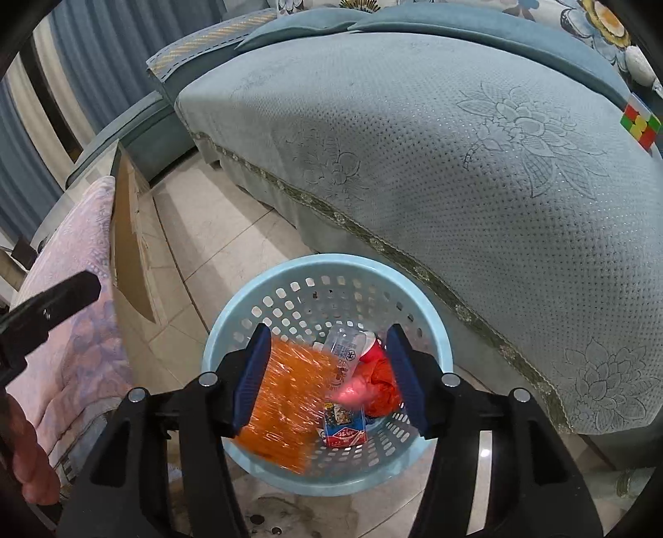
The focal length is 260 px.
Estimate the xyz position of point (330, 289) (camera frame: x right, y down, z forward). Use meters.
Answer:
(-0.001, 0.027, 0.352)

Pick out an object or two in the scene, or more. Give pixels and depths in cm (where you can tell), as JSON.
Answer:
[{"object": "pale tiled floor", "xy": [215, 231], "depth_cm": 78.4}, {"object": "light blue perforated basket", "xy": [289, 286], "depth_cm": 33.4}, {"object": "orange wrapper", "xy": [285, 397]}, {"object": "teal sofa", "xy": [455, 174], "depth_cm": 18.6}]

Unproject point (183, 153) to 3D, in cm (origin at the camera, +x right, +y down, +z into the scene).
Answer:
(-82.9, -65.0, 115.8)

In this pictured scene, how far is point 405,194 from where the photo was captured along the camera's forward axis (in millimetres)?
254

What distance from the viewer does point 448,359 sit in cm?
22.2

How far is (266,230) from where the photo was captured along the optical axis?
725 millimetres

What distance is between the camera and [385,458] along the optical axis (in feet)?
0.650

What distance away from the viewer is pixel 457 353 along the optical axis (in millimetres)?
388

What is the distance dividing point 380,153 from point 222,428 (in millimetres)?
255

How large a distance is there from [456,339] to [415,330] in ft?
0.440

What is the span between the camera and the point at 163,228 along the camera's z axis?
87.7 centimetres

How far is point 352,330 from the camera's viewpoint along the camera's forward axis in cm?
40.4

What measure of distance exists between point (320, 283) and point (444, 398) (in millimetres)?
279

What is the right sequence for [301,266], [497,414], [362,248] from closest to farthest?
1. [497,414]
2. [301,266]
3. [362,248]

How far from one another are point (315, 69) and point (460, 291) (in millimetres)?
377

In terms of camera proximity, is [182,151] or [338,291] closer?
[338,291]

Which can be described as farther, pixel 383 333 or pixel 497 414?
pixel 383 333

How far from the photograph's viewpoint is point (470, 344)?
1.115 feet
